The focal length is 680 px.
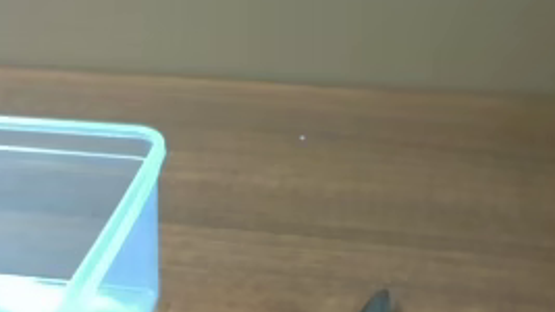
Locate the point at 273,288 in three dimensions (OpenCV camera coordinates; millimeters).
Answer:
(-1, 73, 386)

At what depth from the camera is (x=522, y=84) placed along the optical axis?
23.28 inches

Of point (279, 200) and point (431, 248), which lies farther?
point (279, 200)

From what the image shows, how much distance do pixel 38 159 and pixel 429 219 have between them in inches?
9.43

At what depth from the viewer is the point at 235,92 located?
612 mm

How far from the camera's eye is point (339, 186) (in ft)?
1.555

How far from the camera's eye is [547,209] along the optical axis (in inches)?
17.53

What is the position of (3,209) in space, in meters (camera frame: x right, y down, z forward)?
(-0.143, 0.027, 0.371)

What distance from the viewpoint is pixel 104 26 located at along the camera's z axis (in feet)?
2.063

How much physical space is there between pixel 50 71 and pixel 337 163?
1.033 ft

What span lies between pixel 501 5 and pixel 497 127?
0.108m

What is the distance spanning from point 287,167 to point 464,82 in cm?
20.5

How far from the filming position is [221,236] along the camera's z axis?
42.9 cm

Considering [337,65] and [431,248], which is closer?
[431,248]

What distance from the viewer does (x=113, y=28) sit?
0.629 metres

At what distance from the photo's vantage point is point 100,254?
0.256m

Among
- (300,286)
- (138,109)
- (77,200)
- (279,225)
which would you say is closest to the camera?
(77,200)

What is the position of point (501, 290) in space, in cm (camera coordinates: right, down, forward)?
(12.7, 7.5, 37.8)

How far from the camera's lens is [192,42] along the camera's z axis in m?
0.623

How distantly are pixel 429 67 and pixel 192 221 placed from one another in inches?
10.77

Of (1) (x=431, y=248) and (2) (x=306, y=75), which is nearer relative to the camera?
(1) (x=431, y=248)

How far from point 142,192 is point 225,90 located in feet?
1.067

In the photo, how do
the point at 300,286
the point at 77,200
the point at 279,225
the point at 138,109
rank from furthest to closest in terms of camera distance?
the point at 138,109
the point at 279,225
the point at 300,286
the point at 77,200
